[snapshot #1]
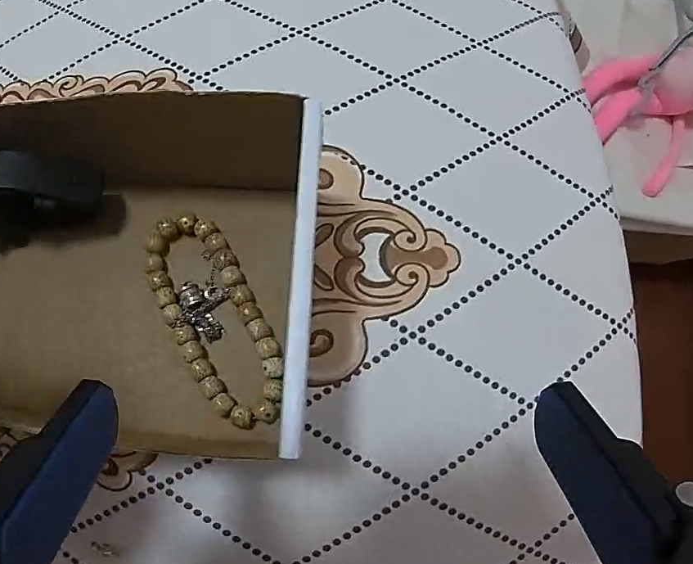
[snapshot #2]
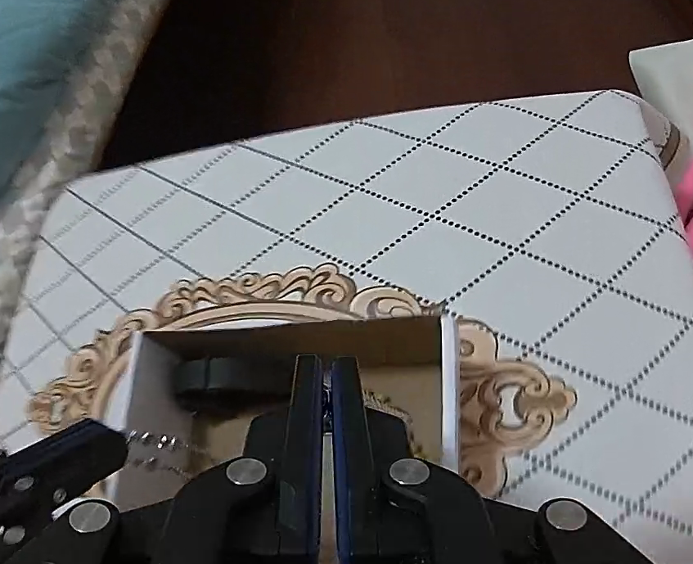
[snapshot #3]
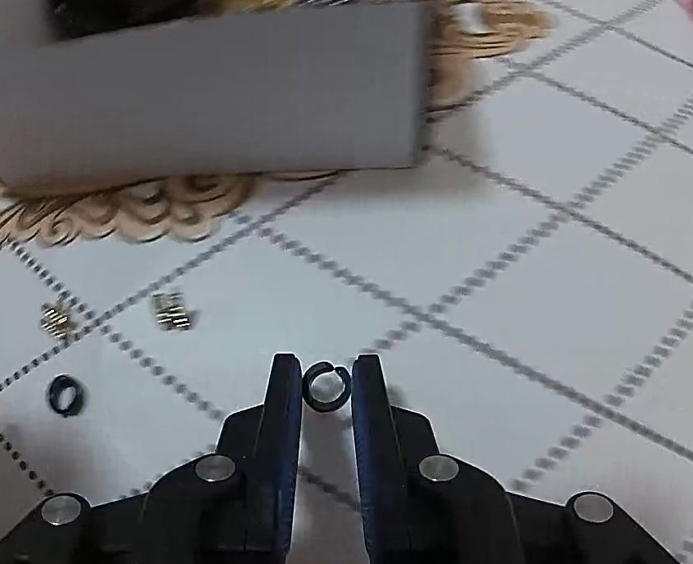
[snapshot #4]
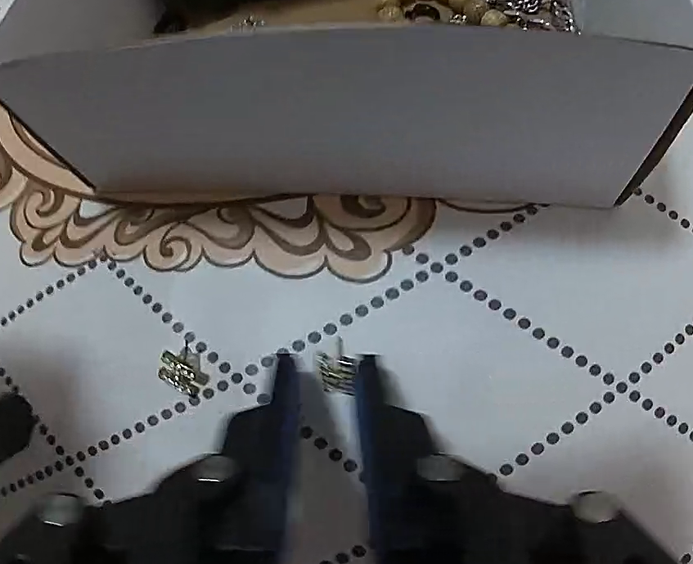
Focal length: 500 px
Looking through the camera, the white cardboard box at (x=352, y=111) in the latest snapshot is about 11.0 cm away.
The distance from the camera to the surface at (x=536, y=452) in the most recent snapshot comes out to 12.2 cm.
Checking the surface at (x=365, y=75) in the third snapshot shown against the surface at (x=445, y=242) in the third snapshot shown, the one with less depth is the surface at (x=365, y=75) in the third snapshot shown.
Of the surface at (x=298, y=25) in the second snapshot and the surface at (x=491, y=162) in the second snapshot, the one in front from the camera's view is the surface at (x=491, y=162) in the second snapshot.
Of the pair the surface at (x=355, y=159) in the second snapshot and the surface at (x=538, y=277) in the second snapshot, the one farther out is the surface at (x=355, y=159) in the second snapshot.
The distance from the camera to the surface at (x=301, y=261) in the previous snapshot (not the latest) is 16.2 cm.
